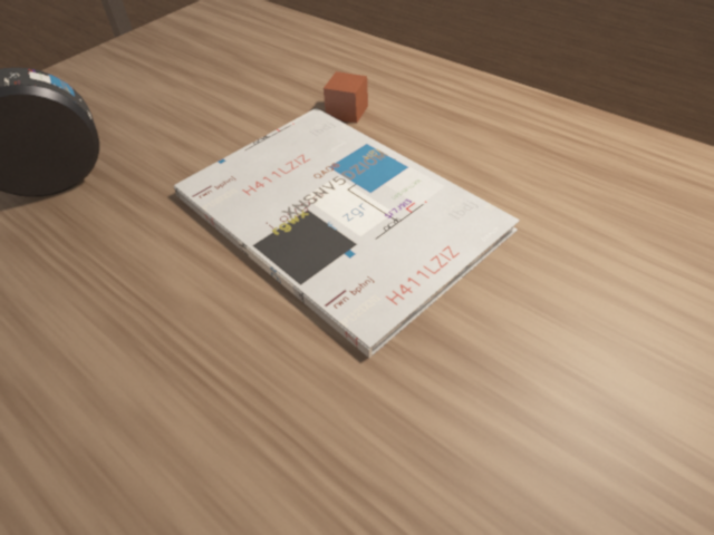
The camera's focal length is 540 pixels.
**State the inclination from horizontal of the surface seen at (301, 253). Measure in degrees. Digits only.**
0

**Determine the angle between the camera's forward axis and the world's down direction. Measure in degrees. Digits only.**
42

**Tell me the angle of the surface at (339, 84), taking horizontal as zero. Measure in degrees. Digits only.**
1

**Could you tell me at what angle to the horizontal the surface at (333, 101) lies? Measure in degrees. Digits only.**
90

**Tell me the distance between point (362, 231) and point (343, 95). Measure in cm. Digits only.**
14

